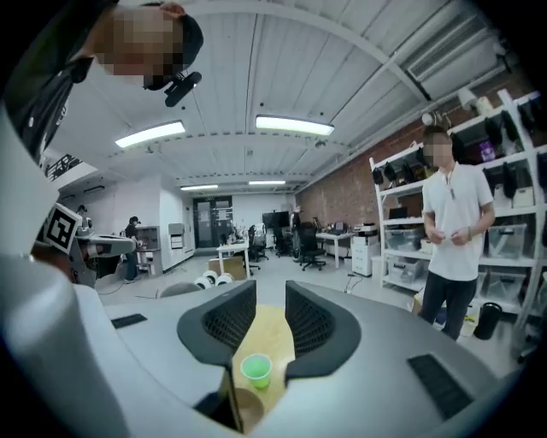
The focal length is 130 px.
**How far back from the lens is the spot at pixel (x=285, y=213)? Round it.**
about 5.6 meters

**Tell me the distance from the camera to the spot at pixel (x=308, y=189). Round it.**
about 4.8 meters

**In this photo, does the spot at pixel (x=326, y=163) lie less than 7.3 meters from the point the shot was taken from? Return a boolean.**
true

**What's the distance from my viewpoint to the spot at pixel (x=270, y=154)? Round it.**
about 3.0 meters

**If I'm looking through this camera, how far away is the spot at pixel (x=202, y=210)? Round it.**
about 5.1 meters

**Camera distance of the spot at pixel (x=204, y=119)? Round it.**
about 1.7 meters

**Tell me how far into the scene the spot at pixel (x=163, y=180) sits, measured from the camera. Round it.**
about 3.0 meters

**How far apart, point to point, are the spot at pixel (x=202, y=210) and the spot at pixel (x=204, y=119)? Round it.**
about 4.1 meters

